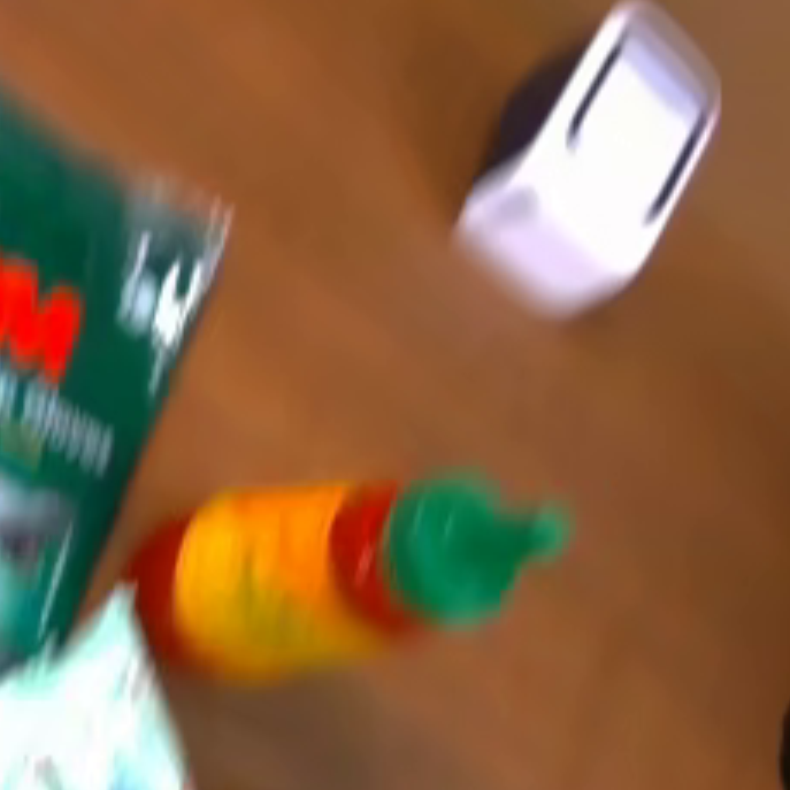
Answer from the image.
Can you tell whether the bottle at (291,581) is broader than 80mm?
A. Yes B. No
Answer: B. No
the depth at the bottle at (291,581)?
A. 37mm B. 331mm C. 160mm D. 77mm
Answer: B. 331mm
